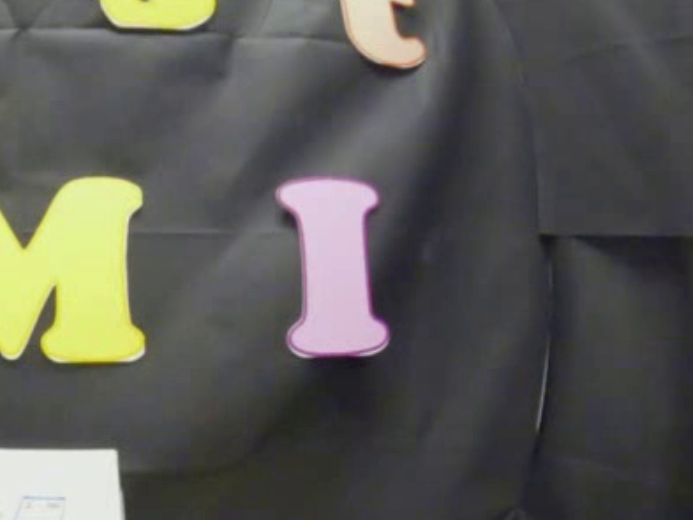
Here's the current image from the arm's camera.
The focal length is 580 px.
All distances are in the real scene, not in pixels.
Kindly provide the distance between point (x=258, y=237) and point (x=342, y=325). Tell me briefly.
Around 202 millimeters, point to point.

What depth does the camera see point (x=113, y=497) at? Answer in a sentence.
I'd say 490 millimeters.

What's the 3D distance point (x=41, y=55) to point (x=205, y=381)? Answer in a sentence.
It's about 636 millimeters.

